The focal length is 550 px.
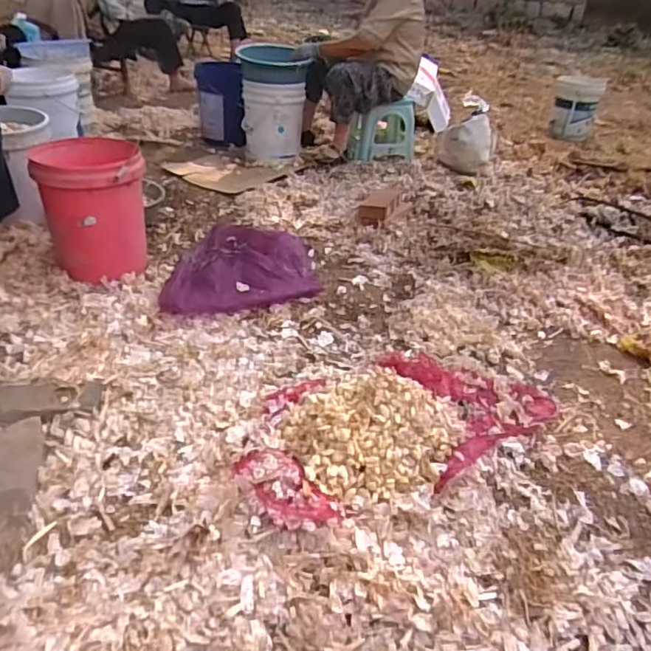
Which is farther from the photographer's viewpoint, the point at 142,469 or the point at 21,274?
the point at 21,274

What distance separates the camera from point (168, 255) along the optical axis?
2.04 metres

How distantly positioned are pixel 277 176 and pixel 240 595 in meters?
2.21

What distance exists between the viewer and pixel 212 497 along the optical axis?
106.0 centimetres

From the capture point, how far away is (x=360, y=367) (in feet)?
4.95

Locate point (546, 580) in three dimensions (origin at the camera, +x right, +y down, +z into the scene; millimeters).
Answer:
(417, 481, 1035)

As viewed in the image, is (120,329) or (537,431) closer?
(537,431)

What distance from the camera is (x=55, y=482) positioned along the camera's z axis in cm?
110.7

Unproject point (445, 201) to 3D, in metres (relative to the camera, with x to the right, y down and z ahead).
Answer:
(0.524, -0.543, 2.393)

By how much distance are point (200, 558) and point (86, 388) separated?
20.89 inches

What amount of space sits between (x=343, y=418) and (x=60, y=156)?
1.33 metres

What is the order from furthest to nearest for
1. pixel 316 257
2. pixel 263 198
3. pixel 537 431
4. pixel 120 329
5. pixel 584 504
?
pixel 263 198, pixel 316 257, pixel 120 329, pixel 537 431, pixel 584 504

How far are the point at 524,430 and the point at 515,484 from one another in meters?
0.18

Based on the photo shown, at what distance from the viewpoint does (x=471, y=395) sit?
1450mm

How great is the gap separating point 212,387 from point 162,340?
263 millimetres

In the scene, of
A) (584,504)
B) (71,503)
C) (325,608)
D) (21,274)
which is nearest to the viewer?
(325,608)

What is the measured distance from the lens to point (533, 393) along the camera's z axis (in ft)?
4.86

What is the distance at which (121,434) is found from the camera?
1.24 m

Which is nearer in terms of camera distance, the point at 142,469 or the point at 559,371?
the point at 142,469

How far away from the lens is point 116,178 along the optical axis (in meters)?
1.63

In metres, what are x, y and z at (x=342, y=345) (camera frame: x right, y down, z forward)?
(0.050, 0.062, 1.664)

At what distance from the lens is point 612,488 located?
1246 mm

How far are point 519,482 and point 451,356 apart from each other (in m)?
0.46
